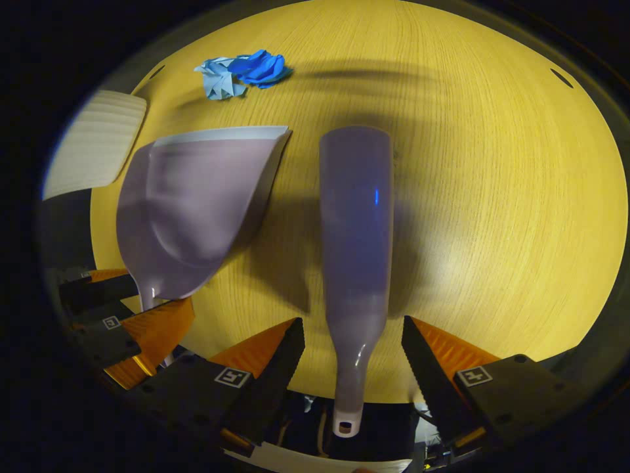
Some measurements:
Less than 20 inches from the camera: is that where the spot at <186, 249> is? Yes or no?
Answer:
yes
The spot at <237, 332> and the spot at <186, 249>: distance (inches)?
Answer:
4.4 inches
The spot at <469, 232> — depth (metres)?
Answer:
0.124 metres
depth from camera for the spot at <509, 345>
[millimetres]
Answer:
128 millimetres
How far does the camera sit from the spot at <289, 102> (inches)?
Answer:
5.3 inches
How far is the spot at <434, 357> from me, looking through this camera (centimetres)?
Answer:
7.9 centimetres
